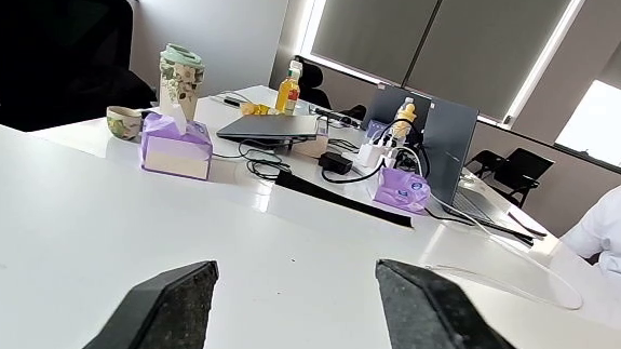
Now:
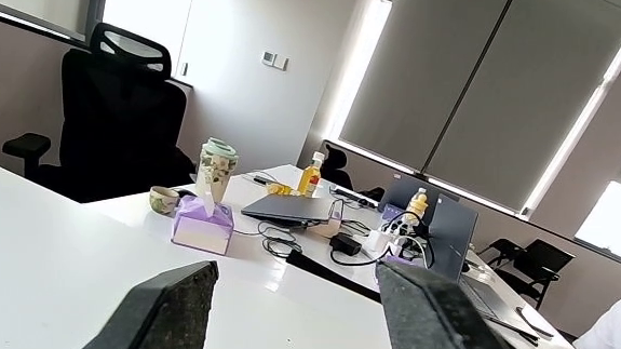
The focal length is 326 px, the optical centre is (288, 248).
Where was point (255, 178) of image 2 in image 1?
[226, 100]
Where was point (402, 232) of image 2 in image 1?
[394, 144]
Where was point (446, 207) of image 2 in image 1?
[441, 111]
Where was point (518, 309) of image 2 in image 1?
[510, 213]
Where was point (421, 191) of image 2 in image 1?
[408, 101]
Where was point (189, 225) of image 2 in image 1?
[160, 146]
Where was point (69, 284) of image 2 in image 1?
[27, 219]
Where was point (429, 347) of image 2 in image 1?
on the gripper
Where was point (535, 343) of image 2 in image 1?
[530, 242]
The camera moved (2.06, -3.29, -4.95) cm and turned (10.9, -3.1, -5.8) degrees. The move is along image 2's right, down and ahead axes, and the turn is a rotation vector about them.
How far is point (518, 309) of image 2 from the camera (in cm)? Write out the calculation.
In image 1: (510, 213)
Lens distortion: small
With the camera's turn undone = (510, 213) rotated by (-10.9, 3.1, 5.8) degrees = (537, 300)
Shift in x = 537 - 518 = 19 px
Pixels from centre = 537 - 288 = 249 px
Depth = (focal length * move right - pixels from centre * move ahead) / shift = (326 * 2.06 - 249 * (-4.95)) / 19 = (671.56 - (-1232.55)) / 19 = 1904.11 / 19 = 100.2 cm
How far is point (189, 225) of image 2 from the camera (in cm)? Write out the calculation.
In image 1: (160, 146)
Lens distortion: small
With the camera's turn undone = (160, 146) rotated by (-10.9, 3.1, 5.8) degrees = (192, 202)
Shift in y = 202 - 225 = -23 px
Pixels from centre = 202 - 248 = -46 px
Depth = (focal length * move down - pixels from centre * move ahead) / shift = (326 * (-3.29) - (-46) * (-4.95)) / (-23) = (-1072.54 - 227.7) / (-23) = -1300.24 / (-23) = 56.5 cm
